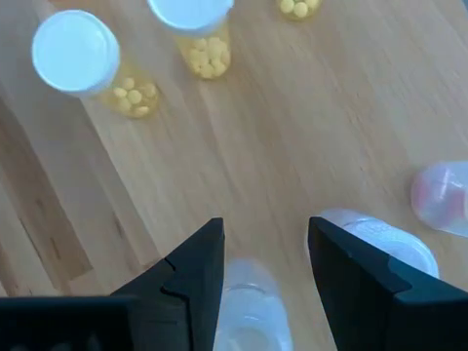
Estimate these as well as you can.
Q1. Is the statement 'the white cap at pixel (75, 49) is to the left of the gripper, as the camera sees it' true or false?
Options: true | false
A1. true

Q2. Which way could the white cap at pixel (75, 49) slide in the image and risk hitting the white-capped yellow bottle at pixel (194, 19), left or right?
Options: left | right
A2. right

